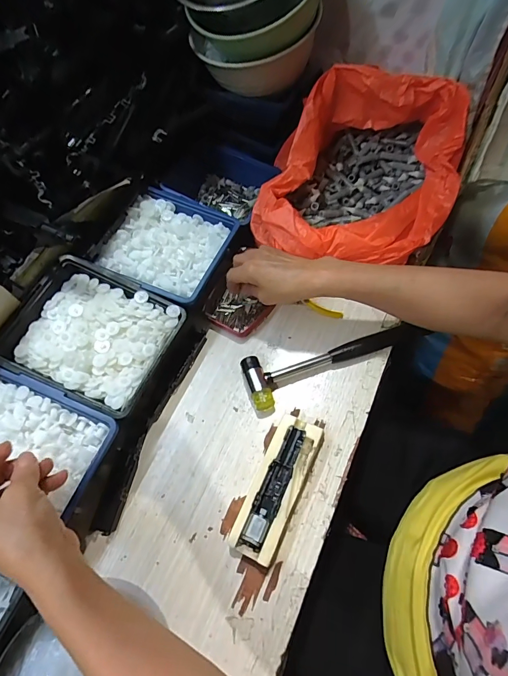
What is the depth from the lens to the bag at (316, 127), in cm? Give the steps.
Edges: (261, 185), (460, 184)
Actual size parallel to the image plane: about 24.6 cm
Size in the image = sqrt((460 - 261)^2 + (185 - 184)^2) = 199 px
Focal length: about 380 px
Depth = focal length * actual size / size in the image = 380 * 24.6 / 199 = 47.0 cm
